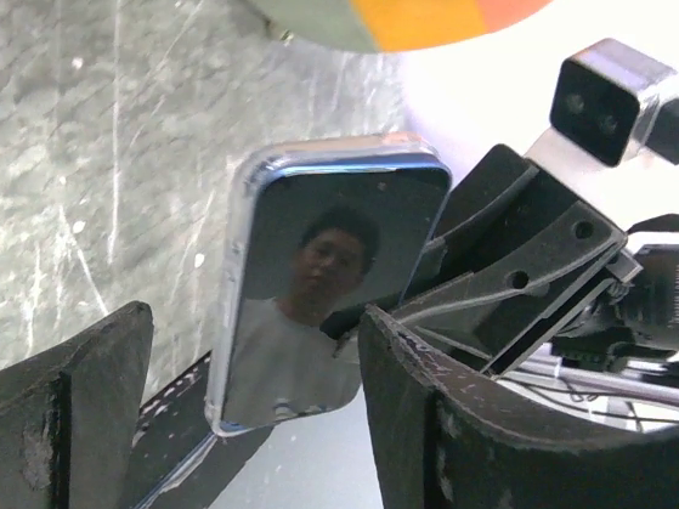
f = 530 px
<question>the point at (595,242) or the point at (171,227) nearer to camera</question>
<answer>point at (595,242)</answer>
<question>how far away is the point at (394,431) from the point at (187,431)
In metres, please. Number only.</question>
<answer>0.32</answer>
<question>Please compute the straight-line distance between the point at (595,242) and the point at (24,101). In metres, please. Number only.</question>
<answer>0.28</answer>
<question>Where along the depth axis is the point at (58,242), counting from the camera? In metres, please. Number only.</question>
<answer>0.28</answer>
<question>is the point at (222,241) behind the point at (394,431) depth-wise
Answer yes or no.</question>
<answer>yes</answer>
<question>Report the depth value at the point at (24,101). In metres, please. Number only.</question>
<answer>0.26</answer>
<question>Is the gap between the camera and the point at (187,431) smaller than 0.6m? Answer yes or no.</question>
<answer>yes</answer>
